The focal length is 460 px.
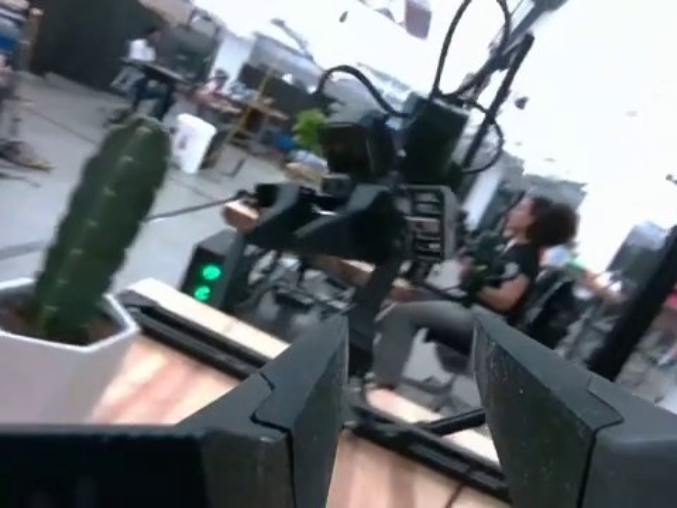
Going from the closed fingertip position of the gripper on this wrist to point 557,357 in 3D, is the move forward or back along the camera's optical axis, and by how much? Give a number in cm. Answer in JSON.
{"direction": "back", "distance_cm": 2.9}

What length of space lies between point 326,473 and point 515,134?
4.71 m

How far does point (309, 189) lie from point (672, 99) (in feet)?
15.44

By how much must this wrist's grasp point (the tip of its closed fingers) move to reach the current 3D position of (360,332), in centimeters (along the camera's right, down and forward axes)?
(1.5, 9.9, 58.5)

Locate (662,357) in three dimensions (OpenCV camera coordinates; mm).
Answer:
(3613, 1158, 4768)

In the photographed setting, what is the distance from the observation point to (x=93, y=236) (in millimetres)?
437

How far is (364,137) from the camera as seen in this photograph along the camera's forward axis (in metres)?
0.36

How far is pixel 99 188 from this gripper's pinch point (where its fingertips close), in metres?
0.41

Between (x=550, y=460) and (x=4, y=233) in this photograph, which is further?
(x=4, y=233)

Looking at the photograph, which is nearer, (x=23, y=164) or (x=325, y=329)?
(x=325, y=329)

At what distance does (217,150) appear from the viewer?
5391 millimetres

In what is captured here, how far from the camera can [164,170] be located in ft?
1.49

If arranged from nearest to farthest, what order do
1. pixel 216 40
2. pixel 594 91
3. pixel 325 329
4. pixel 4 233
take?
1. pixel 325 329
2. pixel 4 233
3. pixel 594 91
4. pixel 216 40

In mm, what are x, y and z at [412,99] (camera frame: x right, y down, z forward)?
(66, -136, 399)

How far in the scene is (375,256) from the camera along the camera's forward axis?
343 millimetres

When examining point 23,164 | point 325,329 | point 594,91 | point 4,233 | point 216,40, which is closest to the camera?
point 325,329

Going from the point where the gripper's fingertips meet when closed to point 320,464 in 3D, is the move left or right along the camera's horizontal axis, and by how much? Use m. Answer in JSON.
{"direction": "left", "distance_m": 0.022}

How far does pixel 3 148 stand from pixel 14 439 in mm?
4458

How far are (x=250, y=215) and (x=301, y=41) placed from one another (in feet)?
12.77

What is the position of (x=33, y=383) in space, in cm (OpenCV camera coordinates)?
(-27.6, 11.7, 43.3)

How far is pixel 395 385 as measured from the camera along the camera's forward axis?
87.5 cm

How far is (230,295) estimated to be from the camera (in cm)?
224.2

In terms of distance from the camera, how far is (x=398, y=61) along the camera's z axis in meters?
4.86

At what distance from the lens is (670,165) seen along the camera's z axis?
13.018ft

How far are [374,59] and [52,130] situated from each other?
10.861 ft

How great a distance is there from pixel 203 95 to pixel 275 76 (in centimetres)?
84.9

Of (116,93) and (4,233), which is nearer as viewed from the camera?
(4,233)
